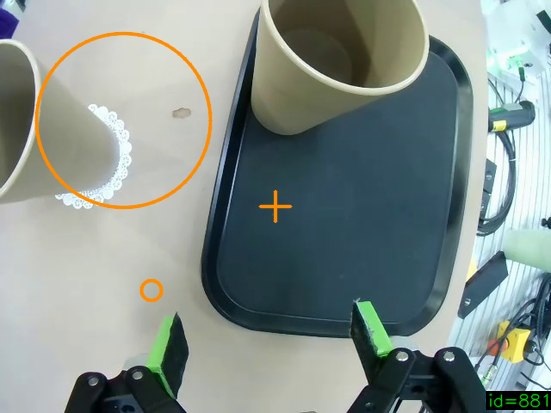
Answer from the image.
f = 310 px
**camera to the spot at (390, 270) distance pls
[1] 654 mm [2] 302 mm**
2

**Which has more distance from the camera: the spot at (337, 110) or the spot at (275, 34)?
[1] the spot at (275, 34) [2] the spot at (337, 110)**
2

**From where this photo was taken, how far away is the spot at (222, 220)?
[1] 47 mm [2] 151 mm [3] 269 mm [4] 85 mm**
3

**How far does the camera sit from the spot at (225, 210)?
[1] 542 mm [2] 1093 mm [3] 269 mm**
3

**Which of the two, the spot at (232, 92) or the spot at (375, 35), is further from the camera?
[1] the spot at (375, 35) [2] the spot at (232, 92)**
2

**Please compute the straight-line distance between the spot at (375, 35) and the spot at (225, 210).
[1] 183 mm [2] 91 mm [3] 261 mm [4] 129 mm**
1

